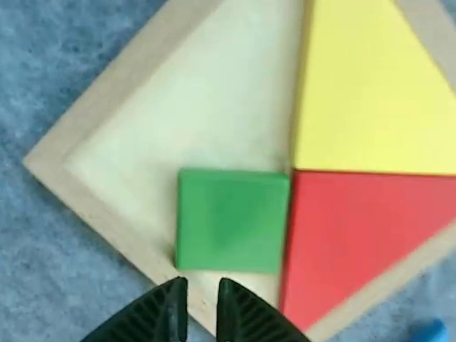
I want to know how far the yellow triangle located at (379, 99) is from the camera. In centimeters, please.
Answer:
12.3
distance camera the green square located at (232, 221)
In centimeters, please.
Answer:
13.7
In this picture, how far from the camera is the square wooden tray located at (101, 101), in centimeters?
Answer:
12.7
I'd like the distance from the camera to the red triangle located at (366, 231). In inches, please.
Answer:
5.5
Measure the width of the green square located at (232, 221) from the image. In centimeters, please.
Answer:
3.7
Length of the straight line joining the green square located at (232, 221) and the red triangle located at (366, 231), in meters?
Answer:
0.046
